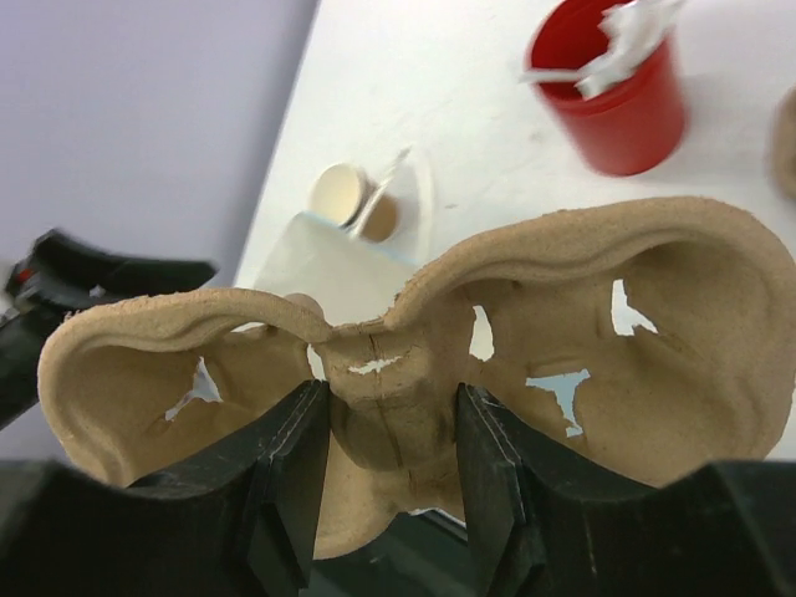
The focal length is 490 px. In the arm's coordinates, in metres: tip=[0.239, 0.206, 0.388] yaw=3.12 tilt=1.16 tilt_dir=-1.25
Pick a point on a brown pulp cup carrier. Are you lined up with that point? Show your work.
Brown pulp cup carrier: pixel (522, 336)
Where the gripper would land if lowered vertically: (385, 358)
Gap right in the image ≈ 0.032 m
Gap up in the image ≈ 0.008 m
Image right, in the arm's axes = (cos(yaw), sin(yaw)) = (cos(3.12), sin(3.12)) = (-1.000, 0.022)
Image up, in the arm's axes = (-sin(yaw), cos(yaw)) = (-0.022, -1.000)
Move = gap right × image right + gap up × image up = 0.032 × (-1.000, 0.022) + 0.008 × (-0.022, -1.000) = (-0.032, -0.007) m
Goal = tip + move = (0.239, 0.206) + (-0.032, -0.007) = (0.207, 0.199) m
Length of the move = √((-0.032)² + (-0.007)²) = 0.033 m
Lined up (within 0.02 m)? 0.033 ≥ 0.02, so no
